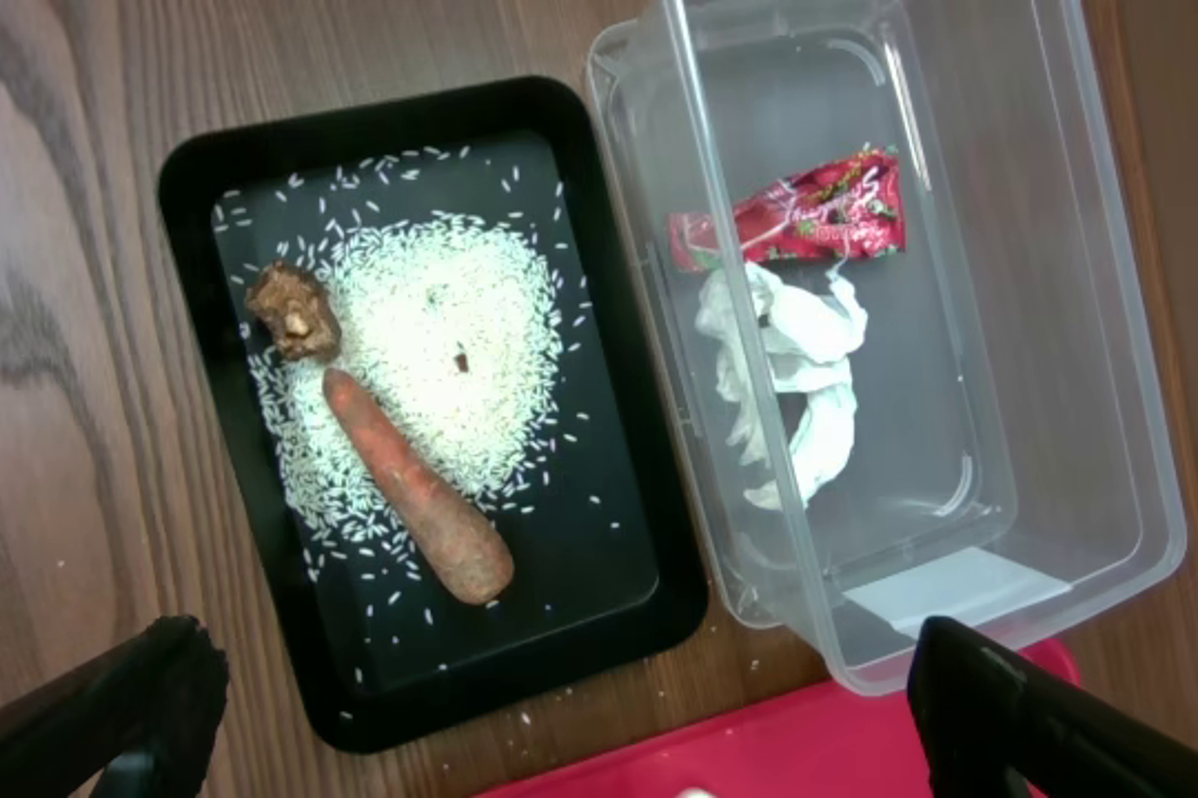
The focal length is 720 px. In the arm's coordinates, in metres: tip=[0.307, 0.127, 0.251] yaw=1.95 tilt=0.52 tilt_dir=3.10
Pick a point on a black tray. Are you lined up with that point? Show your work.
Black tray: at (606, 595)
Where the gripper would land: (444, 480)
Gap right in the image ~ 0.085 m
Gap up in the image ~ -0.062 m
Image right, in the arm's axes = (cos(yaw), sin(yaw)) = (cos(1.95), sin(1.95)) = (-0.370, 0.929)
Image up, in the arm's axes = (-sin(yaw), cos(yaw)) = (-0.929, -0.370)
Move = gap right * image right + gap up * image up = 0.085 * (-0.370, 0.929) + (-0.062) * (-0.929, -0.370) = (0.026, 0.102) m
Target = tip + move = (0.307, 0.127) + (0.026, 0.102) = (0.333, 0.229) m
Distance to move = sqrt(0.026**2 + 0.102**2) = 0.105 m
Lined up (within 0.02 m)? 0.105 >= 0.02, so no
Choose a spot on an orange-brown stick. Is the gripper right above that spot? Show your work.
Orange-brown stick: at (455, 535)
Where the gripper would land: (444, 480)
Gap right in the image ~ 0.005 m
Gap up in the image ~ -0.023 m
Image right, in the arm's axes = (cos(yaw), sin(yaw)) = (cos(1.95), sin(1.95)) = (-0.370, 0.929)
Image up, in the arm's axes = (-sin(yaw), cos(yaw)) = (-0.929, -0.370)
Move = gap right * image right + gap up * image up = 0.005 * (-0.370, 0.929) + (-0.023) * (-0.929, -0.370) = (0.020, 0.013) m
Target = tip + move = (0.307, 0.127) + (0.020, 0.013) = (0.327, 0.140) m
Distance to move = sqrt(0.020**2 + 0.013**2) = 0.024 m
Lined up (within 0.02 m)? 0.024 >= 0.02, so no
